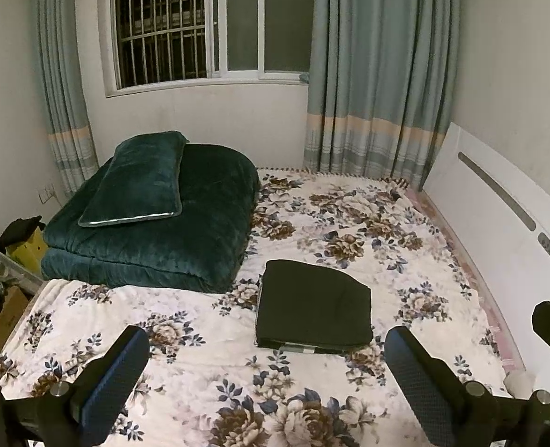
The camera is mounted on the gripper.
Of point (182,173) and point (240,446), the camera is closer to point (240,446).
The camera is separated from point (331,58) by 132.3 cm.
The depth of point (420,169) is 160.8 cm.
